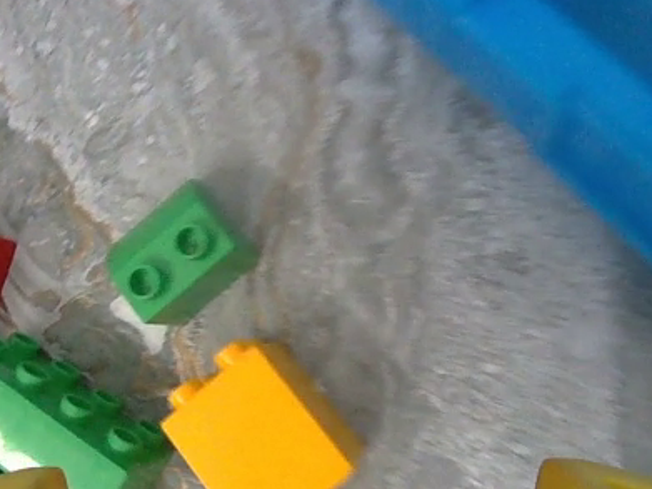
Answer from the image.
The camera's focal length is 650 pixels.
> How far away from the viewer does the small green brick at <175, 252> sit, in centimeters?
Estimated at 16.3 centimeters.
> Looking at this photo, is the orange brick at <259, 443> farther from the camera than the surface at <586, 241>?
no
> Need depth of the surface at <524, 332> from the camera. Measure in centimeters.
Roughly 18.1 centimeters from the viewpoint.
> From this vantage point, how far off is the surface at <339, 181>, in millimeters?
Roughly 194 millimeters.
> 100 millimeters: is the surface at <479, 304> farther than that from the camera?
yes
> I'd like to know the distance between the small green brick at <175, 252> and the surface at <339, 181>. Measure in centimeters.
Close to 5.6 centimeters.
